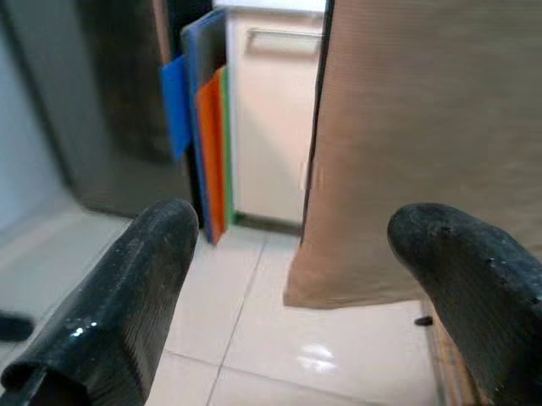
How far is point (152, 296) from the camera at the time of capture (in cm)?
6.9

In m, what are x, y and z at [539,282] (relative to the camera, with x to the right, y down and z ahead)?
(0.048, 0.015, 0.060)

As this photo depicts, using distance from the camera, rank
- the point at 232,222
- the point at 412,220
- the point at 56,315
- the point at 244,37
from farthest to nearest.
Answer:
the point at 232,222 → the point at 244,37 → the point at 412,220 → the point at 56,315

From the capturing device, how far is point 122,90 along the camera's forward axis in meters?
0.925

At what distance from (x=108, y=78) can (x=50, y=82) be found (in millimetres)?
197

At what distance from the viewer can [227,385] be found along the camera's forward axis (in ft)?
2.629

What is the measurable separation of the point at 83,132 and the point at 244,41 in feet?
1.864

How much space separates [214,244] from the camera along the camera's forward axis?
45.06 inches

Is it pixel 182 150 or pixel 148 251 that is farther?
pixel 182 150

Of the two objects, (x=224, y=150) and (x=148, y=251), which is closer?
(x=148, y=251)

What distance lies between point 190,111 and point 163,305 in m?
0.892

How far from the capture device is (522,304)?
60 mm

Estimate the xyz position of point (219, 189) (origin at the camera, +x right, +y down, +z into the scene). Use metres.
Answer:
(-0.160, -0.025, 1.081)

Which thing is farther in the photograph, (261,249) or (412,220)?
(261,249)

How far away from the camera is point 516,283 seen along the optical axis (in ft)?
0.203

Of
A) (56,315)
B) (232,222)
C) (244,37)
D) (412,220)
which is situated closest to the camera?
(56,315)

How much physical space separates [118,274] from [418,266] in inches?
2.90

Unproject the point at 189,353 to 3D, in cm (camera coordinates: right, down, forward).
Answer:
(-20.3, 39.0, 85.2)

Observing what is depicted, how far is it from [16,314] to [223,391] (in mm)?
585

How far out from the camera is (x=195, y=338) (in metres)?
0.882

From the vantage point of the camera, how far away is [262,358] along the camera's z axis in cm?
84.7

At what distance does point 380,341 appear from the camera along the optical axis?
0.881m

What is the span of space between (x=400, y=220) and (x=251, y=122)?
90.3 centimetres
